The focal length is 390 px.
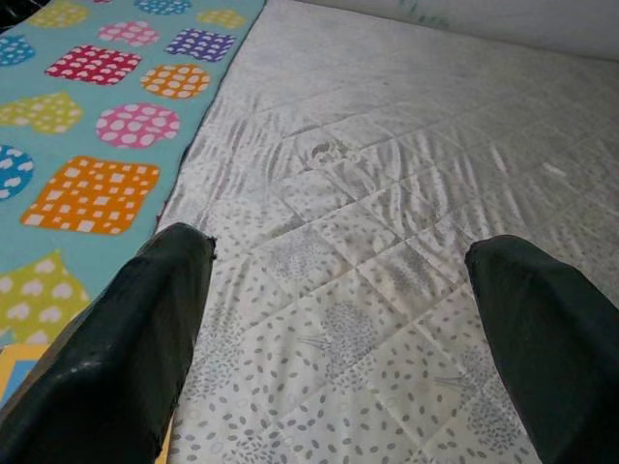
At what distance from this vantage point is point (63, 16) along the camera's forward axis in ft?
2.83

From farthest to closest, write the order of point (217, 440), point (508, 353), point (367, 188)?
1. point (367, 188)
2. point (217, 440)
3. point (508, 353)

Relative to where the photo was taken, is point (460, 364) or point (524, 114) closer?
point (460, 364)

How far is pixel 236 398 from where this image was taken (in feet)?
1.26

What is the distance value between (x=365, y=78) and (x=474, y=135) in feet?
0.89

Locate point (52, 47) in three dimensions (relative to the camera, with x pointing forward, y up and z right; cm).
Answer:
(77.6, 35.8, -49.9)

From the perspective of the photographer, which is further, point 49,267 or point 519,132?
point 519,132

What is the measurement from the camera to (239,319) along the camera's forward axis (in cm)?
44.0

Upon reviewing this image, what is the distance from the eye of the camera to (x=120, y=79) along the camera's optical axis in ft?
2.40

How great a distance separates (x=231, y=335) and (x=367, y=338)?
0.15m

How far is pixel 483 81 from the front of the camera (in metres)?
0.97

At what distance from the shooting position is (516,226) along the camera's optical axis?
0.61 meters

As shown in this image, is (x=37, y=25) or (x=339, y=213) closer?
(x=339, y=213)

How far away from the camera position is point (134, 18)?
906mm

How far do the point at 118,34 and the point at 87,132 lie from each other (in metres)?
0.36

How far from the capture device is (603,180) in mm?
748

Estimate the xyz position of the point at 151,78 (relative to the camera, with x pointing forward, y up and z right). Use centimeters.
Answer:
(74.9, 28.8, -29.7)

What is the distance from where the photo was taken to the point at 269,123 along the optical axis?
0.71 metres

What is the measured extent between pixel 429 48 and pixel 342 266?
822mm

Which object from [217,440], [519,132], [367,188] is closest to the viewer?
[217,440]

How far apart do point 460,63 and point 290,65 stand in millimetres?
467

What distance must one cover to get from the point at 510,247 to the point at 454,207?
566mm

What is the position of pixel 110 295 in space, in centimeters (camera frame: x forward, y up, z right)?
(6.5, -1.1, -3.3)
